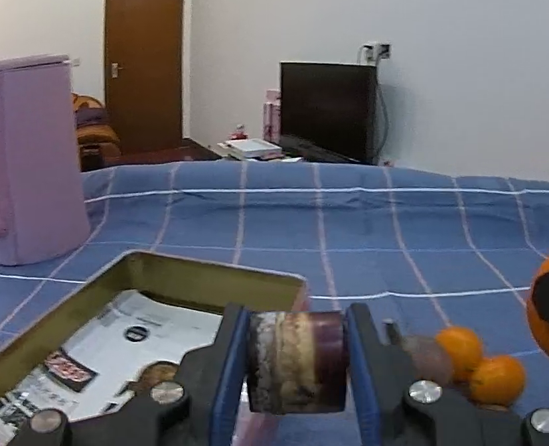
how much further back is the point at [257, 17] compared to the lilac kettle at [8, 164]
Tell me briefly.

About 236.0 centimeters further away.

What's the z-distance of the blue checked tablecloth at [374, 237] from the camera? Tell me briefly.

Approximately 44.6 centimeters.

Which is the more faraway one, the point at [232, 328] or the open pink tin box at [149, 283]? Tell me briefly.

My answer is the open pink tin box at [149, 283].

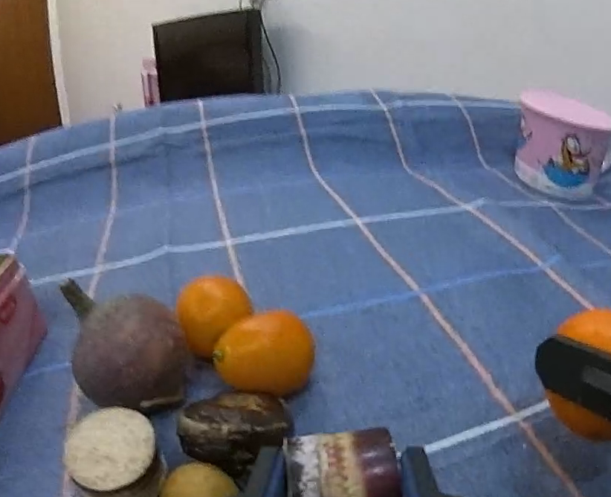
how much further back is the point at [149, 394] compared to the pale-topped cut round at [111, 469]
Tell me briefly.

About 3.8 centimeters further away.

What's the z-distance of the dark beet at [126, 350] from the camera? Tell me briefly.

Approximately 15.1 centimeters.

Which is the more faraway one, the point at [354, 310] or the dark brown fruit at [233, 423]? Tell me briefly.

My answer is the point at [354, 310].

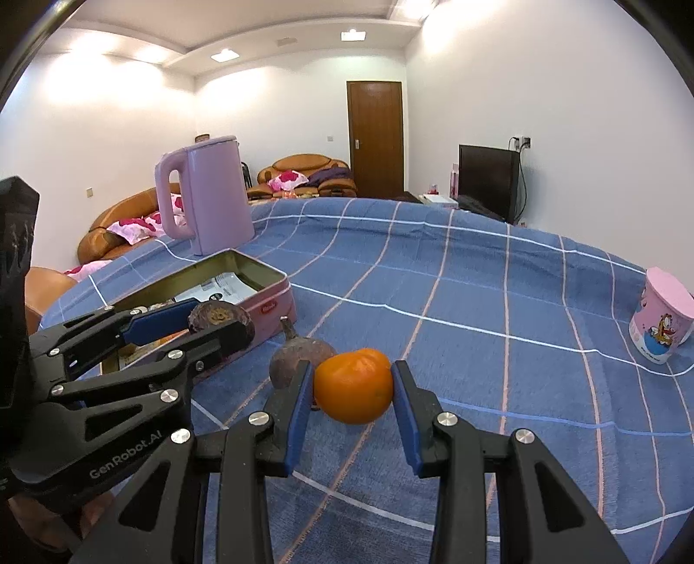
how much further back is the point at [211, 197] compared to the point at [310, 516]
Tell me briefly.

About 29.8 centimeters further away.

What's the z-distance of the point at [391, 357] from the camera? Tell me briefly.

Approximately 21.8 centimeters.

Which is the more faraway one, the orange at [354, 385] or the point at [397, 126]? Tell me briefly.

My answer is the point at [397, 126].

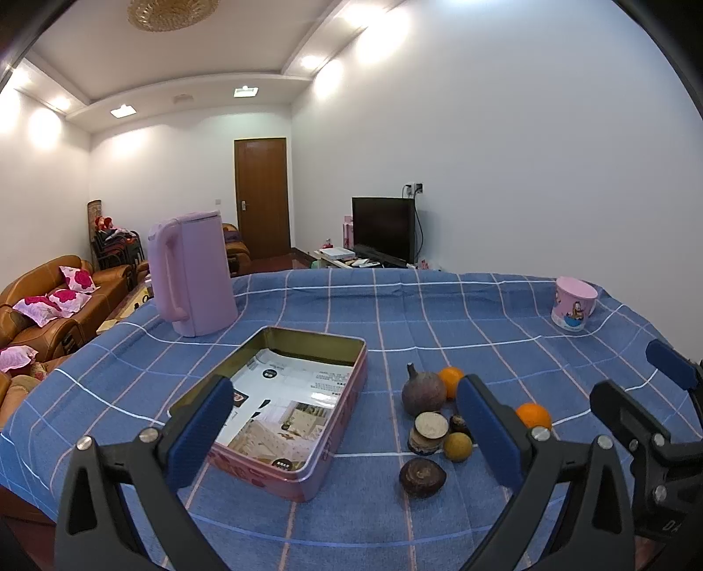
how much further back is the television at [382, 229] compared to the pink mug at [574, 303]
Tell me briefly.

About 157.8 centimeters further away.

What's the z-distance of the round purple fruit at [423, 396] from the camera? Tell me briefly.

Approximately 24.6 centimeters.

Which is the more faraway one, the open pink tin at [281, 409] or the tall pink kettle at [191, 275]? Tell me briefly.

My answer is the tall pink kettle.

